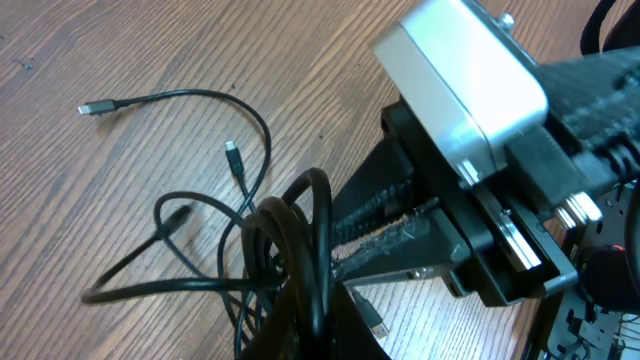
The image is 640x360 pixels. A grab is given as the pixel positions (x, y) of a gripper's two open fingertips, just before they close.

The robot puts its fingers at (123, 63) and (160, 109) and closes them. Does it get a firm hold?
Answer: No

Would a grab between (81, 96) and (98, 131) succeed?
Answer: Yes

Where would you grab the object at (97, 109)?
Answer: [[82, 87], [120, 134]]

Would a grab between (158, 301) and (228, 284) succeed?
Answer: No

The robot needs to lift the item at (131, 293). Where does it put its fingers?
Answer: [[111, 305], [269, 281]]

